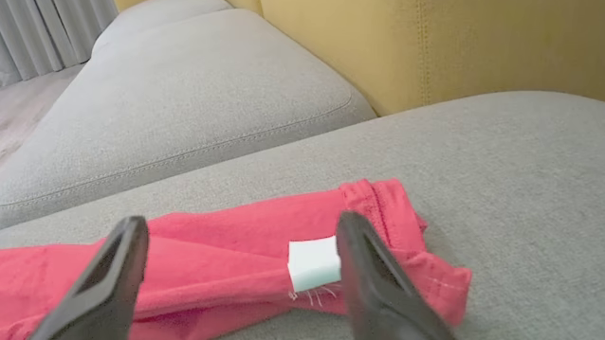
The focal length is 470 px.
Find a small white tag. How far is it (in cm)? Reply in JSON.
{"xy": [313, 264], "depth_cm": 20.9}
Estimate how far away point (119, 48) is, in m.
1.223
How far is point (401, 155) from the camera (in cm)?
36.2
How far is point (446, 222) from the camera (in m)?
0.275
